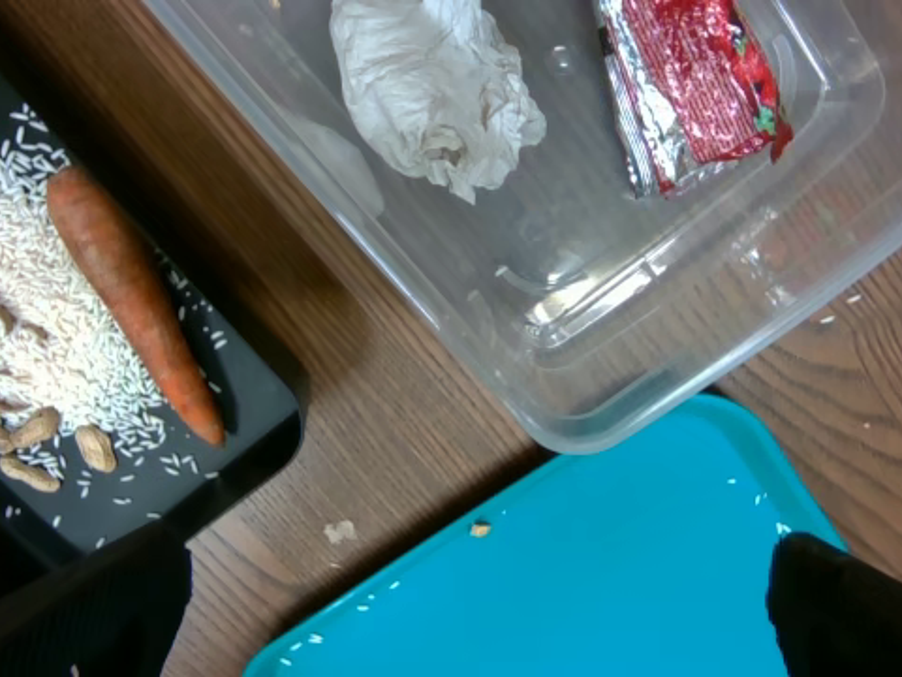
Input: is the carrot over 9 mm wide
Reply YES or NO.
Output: YES.
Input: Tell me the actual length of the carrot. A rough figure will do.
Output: 119 mm.
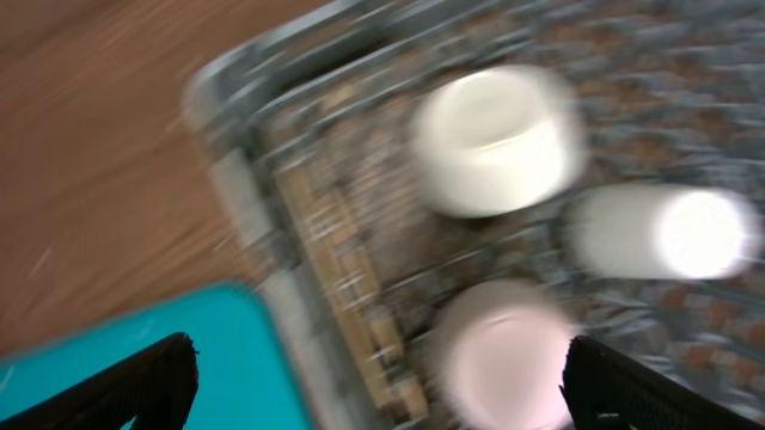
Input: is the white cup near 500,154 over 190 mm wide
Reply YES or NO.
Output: NO.
